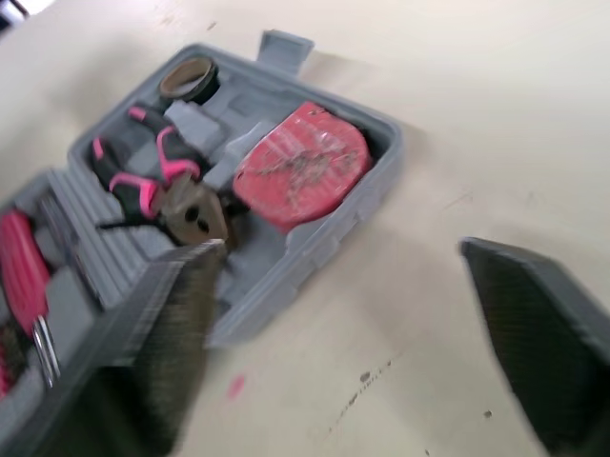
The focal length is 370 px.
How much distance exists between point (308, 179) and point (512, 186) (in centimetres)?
8.5

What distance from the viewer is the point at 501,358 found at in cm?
8.3

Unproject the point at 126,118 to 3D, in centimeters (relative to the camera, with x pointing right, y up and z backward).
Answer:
(-12.6, 7.6, -26.0)

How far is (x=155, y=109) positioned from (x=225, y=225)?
0.130 metres

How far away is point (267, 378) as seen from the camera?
0.148 meters

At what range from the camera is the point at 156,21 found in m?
0.398

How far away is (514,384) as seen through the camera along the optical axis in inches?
3.08

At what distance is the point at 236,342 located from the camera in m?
0.145

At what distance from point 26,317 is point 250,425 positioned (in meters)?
0.135

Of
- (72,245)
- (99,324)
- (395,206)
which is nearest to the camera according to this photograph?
(99,324)

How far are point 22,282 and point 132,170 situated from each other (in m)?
0.088

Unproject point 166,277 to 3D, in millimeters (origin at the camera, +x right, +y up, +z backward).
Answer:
(-26, -9, -70)

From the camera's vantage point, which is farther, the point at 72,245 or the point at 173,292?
the point at 72,245

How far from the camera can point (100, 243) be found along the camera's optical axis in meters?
0.199

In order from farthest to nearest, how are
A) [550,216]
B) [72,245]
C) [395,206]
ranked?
[72,245], [395,206], [550,216]

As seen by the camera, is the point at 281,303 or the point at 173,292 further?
the point at 281,303

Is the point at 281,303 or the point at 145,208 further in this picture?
the point at 145,208

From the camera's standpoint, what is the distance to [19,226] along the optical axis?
0.230 m

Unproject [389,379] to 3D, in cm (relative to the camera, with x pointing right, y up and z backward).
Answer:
(3.0, -5.4, -13.3)

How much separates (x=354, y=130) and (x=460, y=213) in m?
0.058

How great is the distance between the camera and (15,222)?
0.761ft

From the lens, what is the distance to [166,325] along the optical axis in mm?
64

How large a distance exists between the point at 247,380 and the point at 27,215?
0.196 metres
